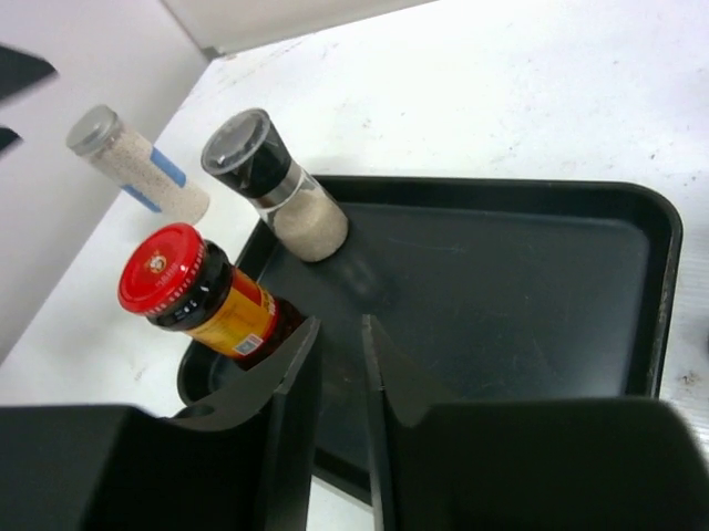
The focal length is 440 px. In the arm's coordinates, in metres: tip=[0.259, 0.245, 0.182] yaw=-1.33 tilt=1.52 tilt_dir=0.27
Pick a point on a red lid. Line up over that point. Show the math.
Red lid: pixel (161, 270)
Where the gripper would land: (470, 441)
Error right in the image ≈ -0.141 m
Error up in the image ≈ 0.087 m
Image right, in the arm's axes = (cos(yaw), sin(yaw)) = (cos(-1.33), sin(-1.33)) = (0.238, -0.971)
Image up, in the arm's axes = (-sin(yaw), cos(yaw)) = (0.971, 0.238)
Move = error right × image right + error up × image up = -0.141 × (0.238, -0.971) + 0.087 × (0.971, 0.238) = (0.051, 0.158) m
Target = tip + move = (0.259, 0.245) + (0.051, 0.158) = (0.310, 0.403) m
Length of the move = √(0.051² + 0.158²) = 0.166 m
Lined up before the move (within 0.02 m)? 0.166 ≥ 0.02, so no
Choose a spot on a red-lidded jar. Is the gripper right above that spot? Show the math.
Red-lidded jar: pixel (181, 282)
Where the gripper would land: (470, 441)
Error right in the image ≈ -0.125 m
Error up in the image ≈ 0.076 m
Image right, in the arm's axes = (cos(yaw), sin(yaw)) = (cos(-1.33), sin(-1.33)) = (0.238, -0.971)
Image up, in the arm's axes = (-sin(yaw), cos(yaw)) = (0.971, 0.238)
Move = error right × image right + error up × image up = -0.125 × (0.238, -0.971) + 0.076 × (0.971, 0.238) = (0.044, 0.139) m
Target = tip + move = (0.259, 0.245) + (0.044, 0.139) = (0.303, 0.384) m
Length of the move = √(0.044² + 0.139²) = 0.146 m
Lined up (within 0.02 m)? 0.146 ≥ 0.02, so no
